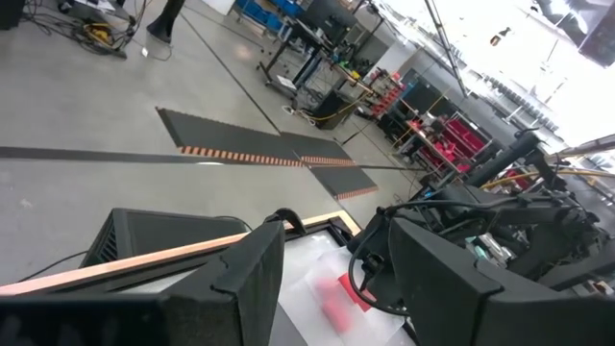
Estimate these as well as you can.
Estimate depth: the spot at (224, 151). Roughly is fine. 240 centimeters.
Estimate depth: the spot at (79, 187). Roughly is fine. 140 centimeters.
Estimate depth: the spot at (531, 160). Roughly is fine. 102 centimeters.
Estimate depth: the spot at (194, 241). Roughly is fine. 95 centimeters.
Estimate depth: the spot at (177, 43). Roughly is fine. 328 centimeters.
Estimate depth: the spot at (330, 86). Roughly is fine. 499 centimeters.
